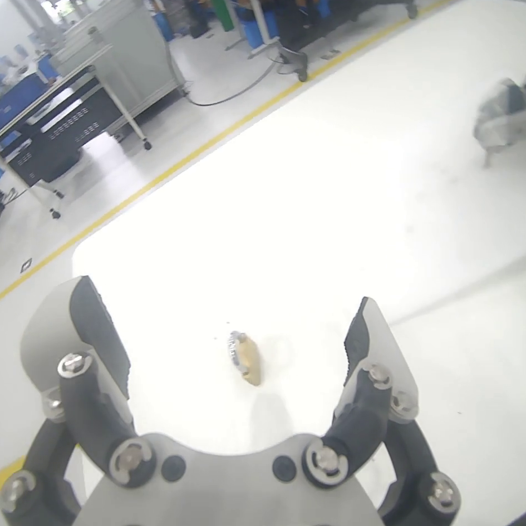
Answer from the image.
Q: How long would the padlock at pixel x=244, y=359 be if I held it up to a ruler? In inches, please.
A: 2.2 inches
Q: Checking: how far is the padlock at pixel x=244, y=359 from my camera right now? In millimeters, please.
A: 247 millimeters
